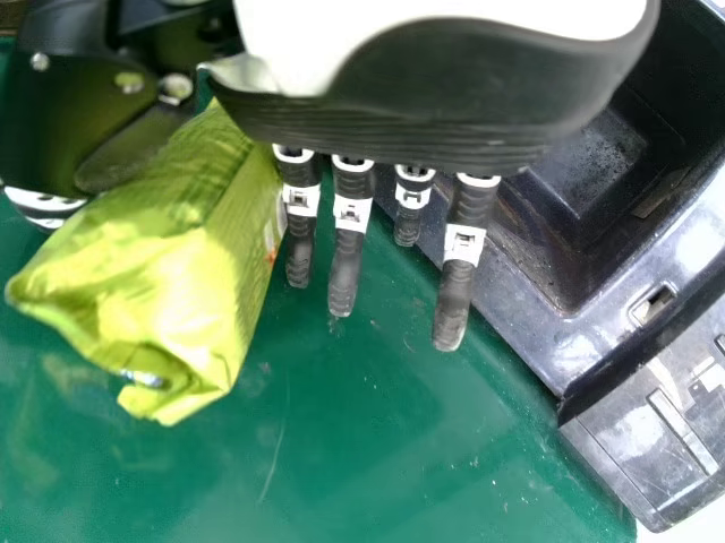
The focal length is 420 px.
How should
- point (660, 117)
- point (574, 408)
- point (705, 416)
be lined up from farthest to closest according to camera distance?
point (660, 117) → point (574, 408) → point (705, 416)

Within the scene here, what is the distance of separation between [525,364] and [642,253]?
0.097 meters

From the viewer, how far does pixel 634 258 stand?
19.4 cm

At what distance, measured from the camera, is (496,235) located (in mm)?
251

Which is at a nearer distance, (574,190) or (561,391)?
(561,391)

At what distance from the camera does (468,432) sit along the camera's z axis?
0.565 feet

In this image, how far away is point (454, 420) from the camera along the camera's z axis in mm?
173

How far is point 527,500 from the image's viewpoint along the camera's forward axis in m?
0.158

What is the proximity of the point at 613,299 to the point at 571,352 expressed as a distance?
0.038 metres

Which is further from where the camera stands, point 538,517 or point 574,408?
point 574,408

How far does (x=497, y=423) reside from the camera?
0.619ft

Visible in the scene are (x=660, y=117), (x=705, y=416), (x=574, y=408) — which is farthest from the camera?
(x=660, y=117)

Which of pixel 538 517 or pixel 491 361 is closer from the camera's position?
pixel 538 517

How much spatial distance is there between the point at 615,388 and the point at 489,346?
0.077 metres

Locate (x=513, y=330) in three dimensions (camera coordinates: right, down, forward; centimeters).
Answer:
(7.8, 5.0, 23.1)

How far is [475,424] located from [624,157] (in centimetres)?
38.9

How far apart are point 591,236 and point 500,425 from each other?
1.098 ft

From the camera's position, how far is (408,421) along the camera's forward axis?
0.157 meters

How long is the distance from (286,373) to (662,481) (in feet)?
0.659

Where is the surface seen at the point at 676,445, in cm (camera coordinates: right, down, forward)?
(15.1, 10.2, 16.0)

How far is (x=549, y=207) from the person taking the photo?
463 mm

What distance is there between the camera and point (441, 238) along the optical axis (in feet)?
0.809

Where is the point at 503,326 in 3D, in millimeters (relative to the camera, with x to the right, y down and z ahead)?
(73, 48, 233)
